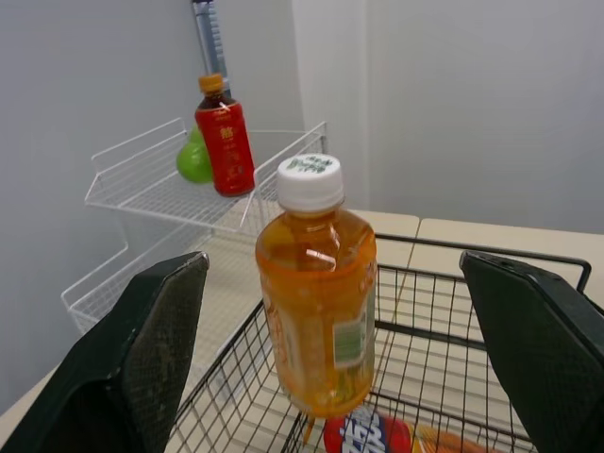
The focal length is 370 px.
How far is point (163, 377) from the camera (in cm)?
7.0
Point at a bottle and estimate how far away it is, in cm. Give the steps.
Position in the image: (315, 252)
Endpoints: (261, 285), (374, 285)
Size in the image = 374 - 261 = 113 px
Physical size ≈ 5.5 cm
Distance = focal length * physical size / size in the image = 370 * 5.5 / 113 = 18.0 cm
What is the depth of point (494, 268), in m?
0.086
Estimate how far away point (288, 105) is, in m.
0.864
